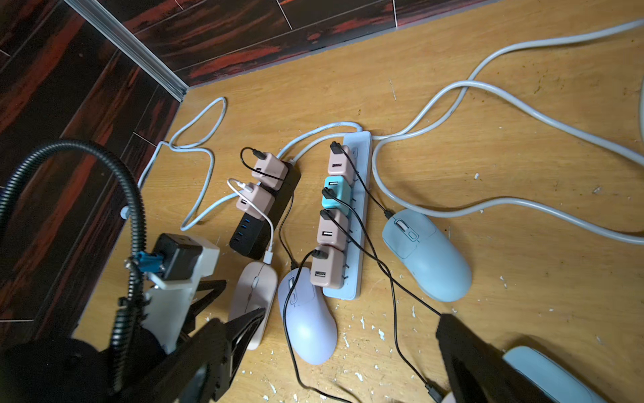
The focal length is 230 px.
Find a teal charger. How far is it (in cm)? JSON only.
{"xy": [334, 182], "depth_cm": 28.8}
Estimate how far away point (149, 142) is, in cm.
67.5
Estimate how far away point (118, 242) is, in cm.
53.5
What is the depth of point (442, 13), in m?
0.43
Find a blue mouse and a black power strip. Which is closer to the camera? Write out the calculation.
Blue mouse: at (414, 239), depth ≈ 26.0 cm
Black power strip: at (251, 237), depth ≈ 35.3 cm
Comparison: 26.0 < 35.3
Closer to the camera: blue mouse
